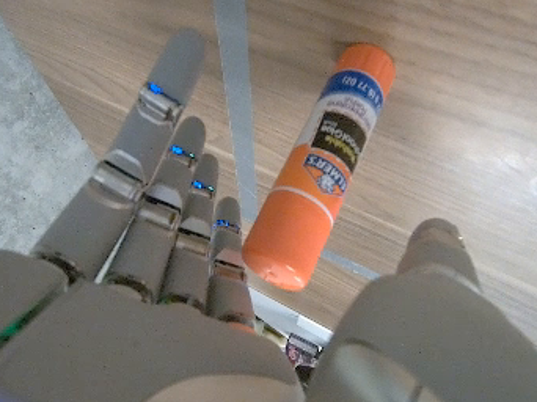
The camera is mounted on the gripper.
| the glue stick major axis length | 4.1 inches. |
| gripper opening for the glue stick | 1.0 inches. |
